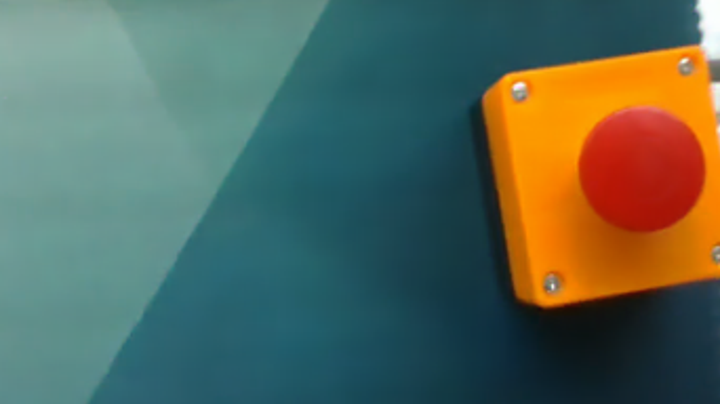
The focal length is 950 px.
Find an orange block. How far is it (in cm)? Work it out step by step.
Pixel: (603, 125)
Edges: (590, 62), (631, 292)
Apparent span = sqrt((631 - 590)^2 + (292 - 62)^2) = 234 px
Physical span: about 7.7 cm
Distance = focal length * physical span / apparent span = 950 * 7.7 / 234 = 31.3 cm
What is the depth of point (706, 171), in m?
0.319
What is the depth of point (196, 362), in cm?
35.8
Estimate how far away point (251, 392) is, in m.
0.360
